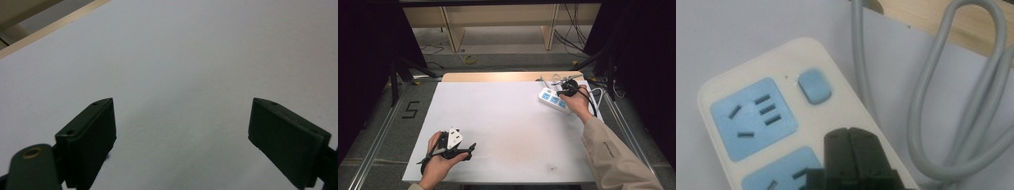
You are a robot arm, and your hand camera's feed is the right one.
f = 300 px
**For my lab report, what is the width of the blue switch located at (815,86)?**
Looks like 1.3 centimeters.

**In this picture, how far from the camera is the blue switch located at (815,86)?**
About 14.4 centimeters from the camera.

